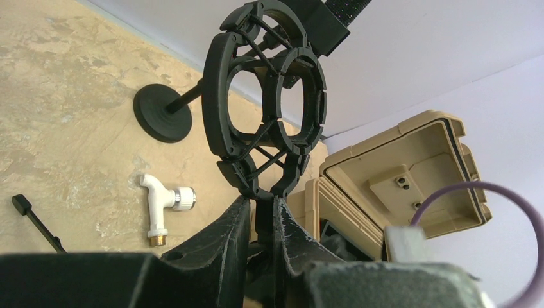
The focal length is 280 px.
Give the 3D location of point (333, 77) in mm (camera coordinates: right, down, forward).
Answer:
(157, -214, 749)

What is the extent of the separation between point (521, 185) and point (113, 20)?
1027 millimetres

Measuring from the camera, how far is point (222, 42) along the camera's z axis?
11.3 centimetres

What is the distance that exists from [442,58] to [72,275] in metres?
0.880

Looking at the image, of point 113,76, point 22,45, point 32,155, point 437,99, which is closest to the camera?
point 32,155

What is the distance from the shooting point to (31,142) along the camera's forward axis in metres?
0.324

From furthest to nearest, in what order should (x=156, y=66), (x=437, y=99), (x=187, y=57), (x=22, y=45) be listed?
(x=437, y=99) → (x=187, y=57) → (x=156, y=66) → (x=22, y=45)

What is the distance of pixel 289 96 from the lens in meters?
0.769

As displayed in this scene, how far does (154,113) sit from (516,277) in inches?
36.70

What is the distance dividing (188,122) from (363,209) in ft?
1.403

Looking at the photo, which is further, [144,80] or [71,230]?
[144,80]

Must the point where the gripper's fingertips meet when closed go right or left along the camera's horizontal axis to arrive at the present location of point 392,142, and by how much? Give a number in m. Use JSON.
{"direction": "right", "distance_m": 0.200}

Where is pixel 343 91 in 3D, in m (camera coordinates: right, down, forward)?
(0.198, -0.192, 0.813)

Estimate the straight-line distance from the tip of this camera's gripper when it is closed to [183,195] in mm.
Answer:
318

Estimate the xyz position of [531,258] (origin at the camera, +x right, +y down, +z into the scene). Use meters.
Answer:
(0.644, 0.258, 0.689)

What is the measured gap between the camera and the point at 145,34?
526mm

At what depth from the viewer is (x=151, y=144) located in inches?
17.95

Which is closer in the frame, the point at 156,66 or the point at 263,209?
the point at 263,209

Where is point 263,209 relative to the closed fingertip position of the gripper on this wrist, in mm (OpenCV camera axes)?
(2, 2, -12)

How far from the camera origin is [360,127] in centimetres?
106.0

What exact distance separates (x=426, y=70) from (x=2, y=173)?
2.942 ft

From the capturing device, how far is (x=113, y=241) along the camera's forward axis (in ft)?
1.189

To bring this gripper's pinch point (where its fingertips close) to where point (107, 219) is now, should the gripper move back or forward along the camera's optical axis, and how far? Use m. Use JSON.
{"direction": "forward", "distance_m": 0.216}

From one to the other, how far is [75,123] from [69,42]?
0.129 meters

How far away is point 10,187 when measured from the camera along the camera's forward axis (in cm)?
29.8

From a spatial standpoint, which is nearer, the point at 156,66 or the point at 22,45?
the point at 22,45

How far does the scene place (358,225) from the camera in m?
0.637
